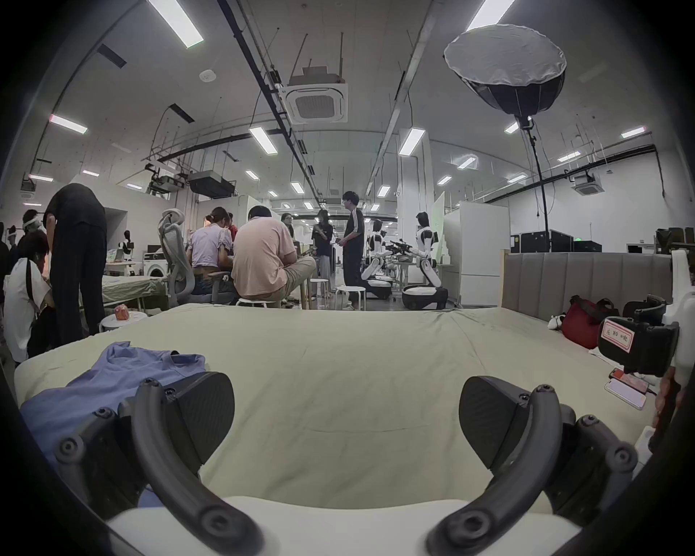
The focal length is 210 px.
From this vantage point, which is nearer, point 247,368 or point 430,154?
point 247,368

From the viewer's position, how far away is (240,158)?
226.75 inches

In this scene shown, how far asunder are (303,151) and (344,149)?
1.405 meters

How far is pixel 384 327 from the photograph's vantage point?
805 millimetres

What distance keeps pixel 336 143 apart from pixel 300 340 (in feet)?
22.848

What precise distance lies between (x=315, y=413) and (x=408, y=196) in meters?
6.339

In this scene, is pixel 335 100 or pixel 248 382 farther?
pixel 335 100

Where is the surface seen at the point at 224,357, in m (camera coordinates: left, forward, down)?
(0.327, 0.460, 0.210)

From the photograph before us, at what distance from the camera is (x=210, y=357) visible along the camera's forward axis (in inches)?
17.53

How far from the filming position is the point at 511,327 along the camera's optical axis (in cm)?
70.1

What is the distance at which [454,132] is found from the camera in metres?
4.784

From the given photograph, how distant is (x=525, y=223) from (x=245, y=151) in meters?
9.481

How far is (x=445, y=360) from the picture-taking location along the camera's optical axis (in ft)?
1.608

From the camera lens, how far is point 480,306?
115.50 inches

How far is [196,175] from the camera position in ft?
15.196

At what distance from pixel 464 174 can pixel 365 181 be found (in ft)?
12.298

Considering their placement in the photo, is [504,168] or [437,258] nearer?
[437,258]

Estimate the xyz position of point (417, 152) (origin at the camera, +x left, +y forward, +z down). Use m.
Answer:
(-2.179, 5.497, -3.974)

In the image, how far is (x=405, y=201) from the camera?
5.744 m

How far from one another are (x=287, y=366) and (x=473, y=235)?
131.78 inches

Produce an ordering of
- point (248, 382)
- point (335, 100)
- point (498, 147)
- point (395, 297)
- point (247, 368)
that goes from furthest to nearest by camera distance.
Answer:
point (498, 147)
point (395, 297)
point (335, 100)
point (247, 368)
point (248, 382)

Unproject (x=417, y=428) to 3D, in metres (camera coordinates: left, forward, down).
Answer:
(-0.110, 0.258, 0.237)

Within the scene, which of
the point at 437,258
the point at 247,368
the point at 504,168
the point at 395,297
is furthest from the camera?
the point at 504,168
